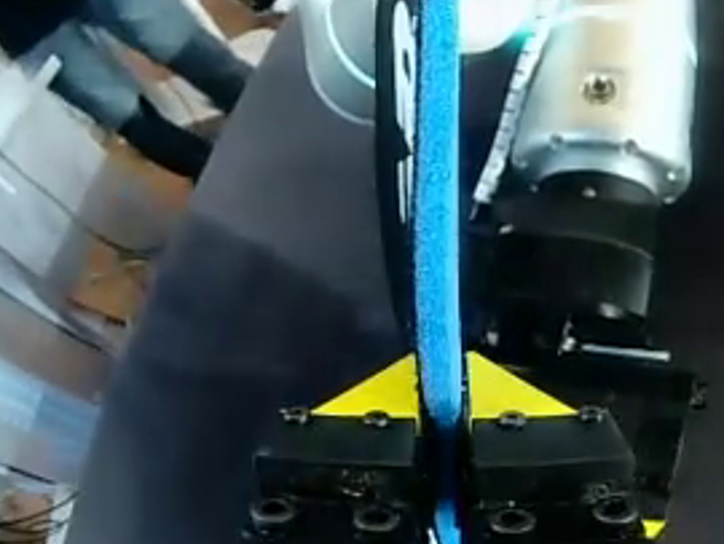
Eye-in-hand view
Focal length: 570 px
Which is closer to the camera if you compare pixel (430, 239) and pixel (301, 245)?
pixel (430, 239)
Which is at a greater distance from the camera, pixel (205, 46) or pixel (146, 298)?
pixel (205, 46)
is pixel (438, 22) nearer to camera compared to pixel (717, 84)
yes
Distance, pixel (205, 46) to pixel (430, 239)?
around 132.1 cm
How far from the camera would you say pixel (508, 44) is?
around 27.7 cm
